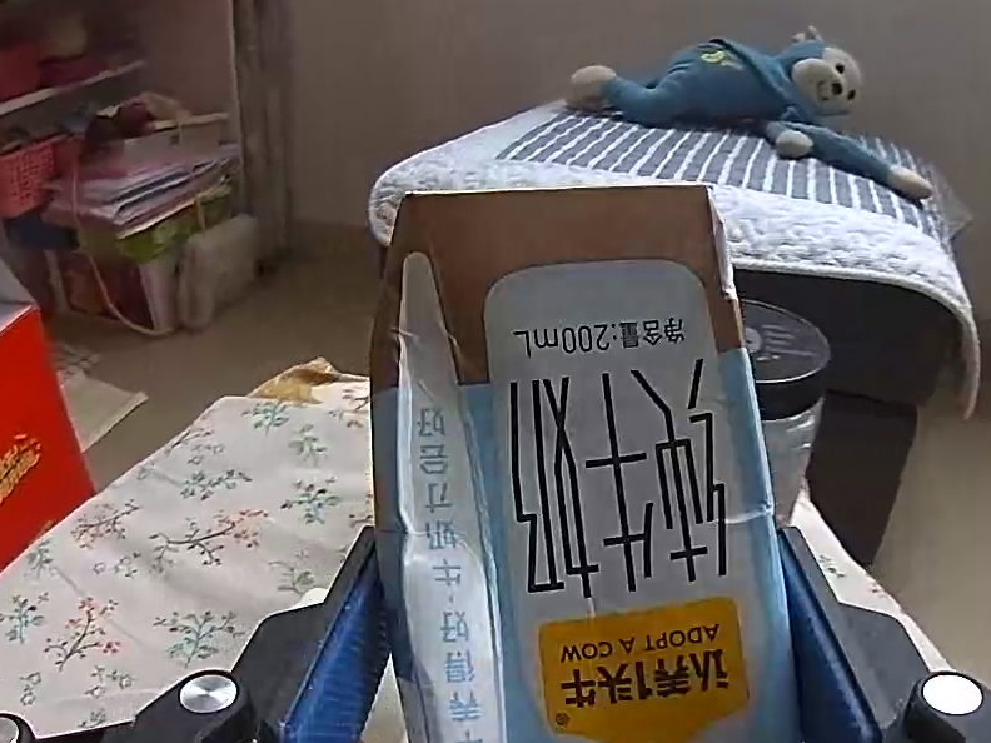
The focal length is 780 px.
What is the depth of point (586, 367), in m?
0.106
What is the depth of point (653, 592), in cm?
9.6
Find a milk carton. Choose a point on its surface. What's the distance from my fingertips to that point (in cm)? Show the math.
Where the fingertips would meet: pixel (593, 570), depth: about 12.9 cm
Milk carton: pixel (599, 603), depth: about 9.6 cm
Ahead = object depth - fingertip depth = 9.6 - 12.9 = -3.3 cm
Right of the fingertips: about 0.1 cm
Down from the fingertips: about -0.5 cm
Distance = sqrt(ahead^2 + right^2 + down^2) = sqrt((-3.3)^2 + 0.1^2 + (-0.5)^2) = 3.3 cm
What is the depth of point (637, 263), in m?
0.111
